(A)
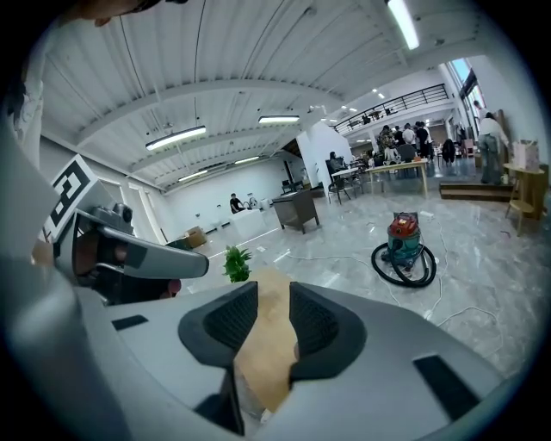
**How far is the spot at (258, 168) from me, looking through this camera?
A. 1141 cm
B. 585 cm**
B

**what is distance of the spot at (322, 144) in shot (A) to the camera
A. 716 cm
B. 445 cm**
B

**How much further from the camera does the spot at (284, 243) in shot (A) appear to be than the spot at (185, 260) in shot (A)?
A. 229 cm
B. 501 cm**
A

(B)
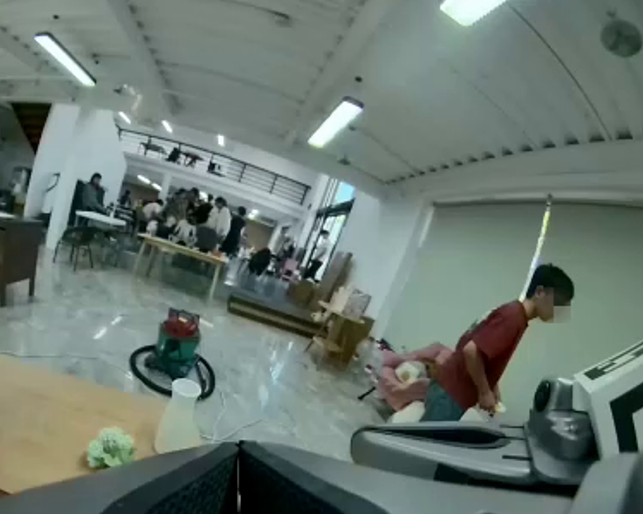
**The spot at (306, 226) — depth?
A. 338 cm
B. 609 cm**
B

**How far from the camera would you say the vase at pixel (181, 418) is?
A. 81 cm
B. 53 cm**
B

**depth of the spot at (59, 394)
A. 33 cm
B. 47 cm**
B

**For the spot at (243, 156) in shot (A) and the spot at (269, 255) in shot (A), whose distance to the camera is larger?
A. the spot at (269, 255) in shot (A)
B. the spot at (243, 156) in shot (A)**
B

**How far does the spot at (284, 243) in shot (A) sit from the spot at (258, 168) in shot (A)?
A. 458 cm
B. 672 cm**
A

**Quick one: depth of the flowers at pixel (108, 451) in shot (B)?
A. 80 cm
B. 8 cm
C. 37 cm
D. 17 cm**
C

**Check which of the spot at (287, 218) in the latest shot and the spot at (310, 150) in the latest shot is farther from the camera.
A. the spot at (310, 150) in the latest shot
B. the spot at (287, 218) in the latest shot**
B

